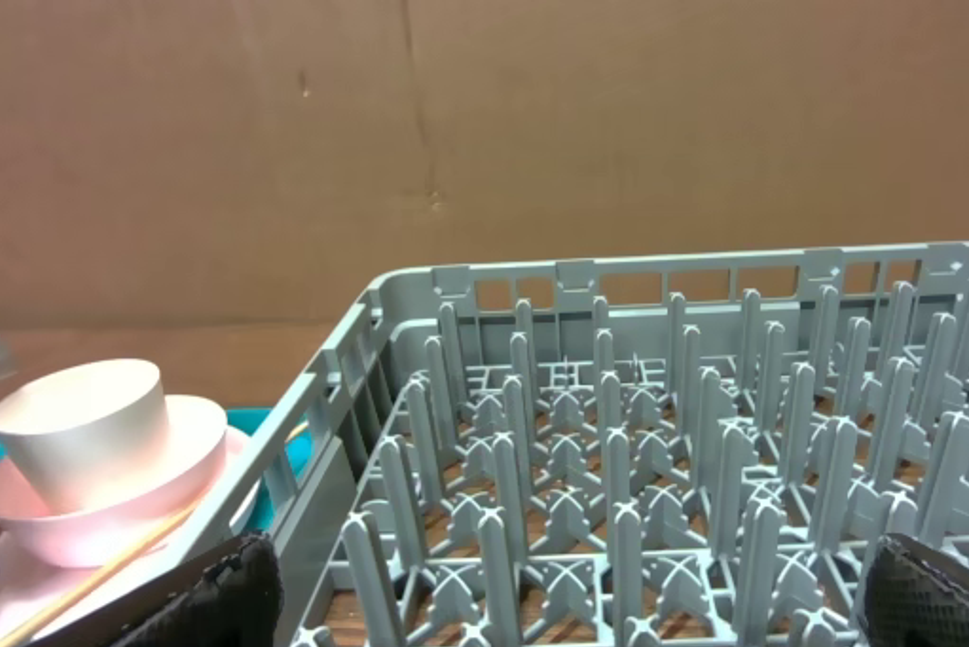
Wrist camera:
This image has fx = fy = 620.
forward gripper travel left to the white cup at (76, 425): 18.4 cm
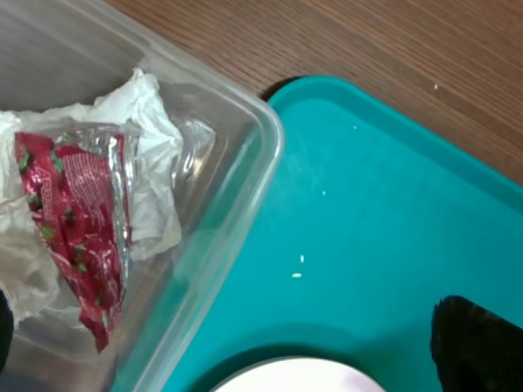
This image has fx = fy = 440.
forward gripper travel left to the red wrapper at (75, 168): 13.9 cm
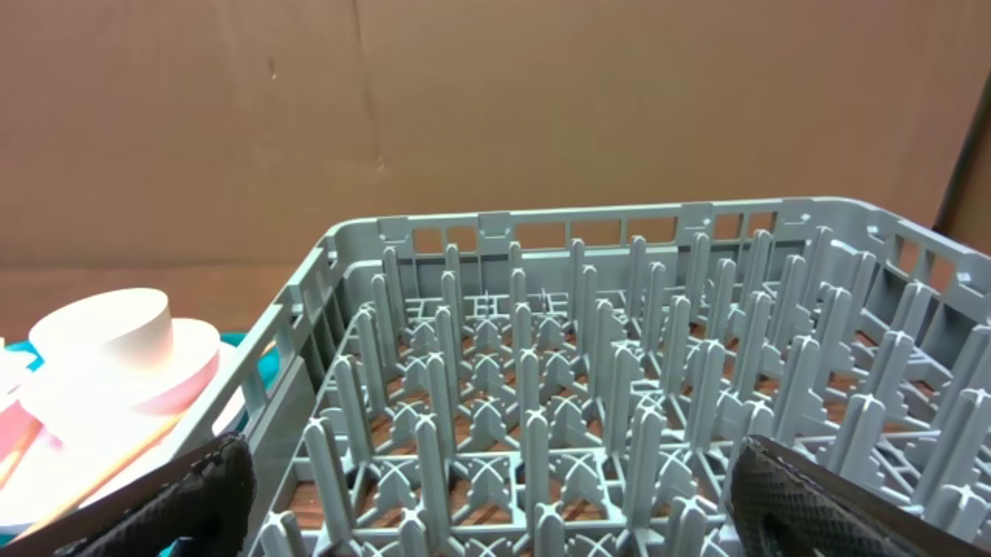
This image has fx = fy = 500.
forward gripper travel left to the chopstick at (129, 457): 15.9 cm
